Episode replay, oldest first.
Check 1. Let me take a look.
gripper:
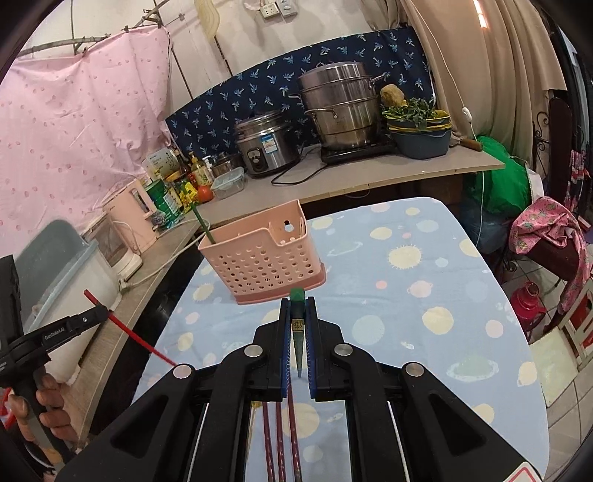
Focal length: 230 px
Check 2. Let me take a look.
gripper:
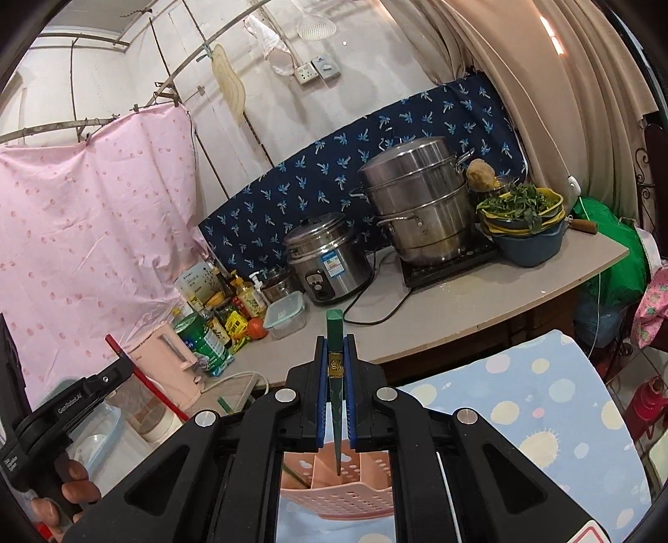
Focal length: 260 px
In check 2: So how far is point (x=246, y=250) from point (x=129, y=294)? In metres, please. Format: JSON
{"result_m": 0.592}

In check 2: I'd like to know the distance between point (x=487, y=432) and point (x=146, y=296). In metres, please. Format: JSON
{"result_m": 1.030}

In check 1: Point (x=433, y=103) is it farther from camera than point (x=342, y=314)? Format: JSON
{"result": true}

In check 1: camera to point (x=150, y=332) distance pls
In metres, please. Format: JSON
{"result_m": 0.615}

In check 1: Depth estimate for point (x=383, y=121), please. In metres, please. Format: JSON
{"result_m": 0.733}

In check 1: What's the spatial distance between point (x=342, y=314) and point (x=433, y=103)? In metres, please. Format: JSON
{"result_m": 1.018}

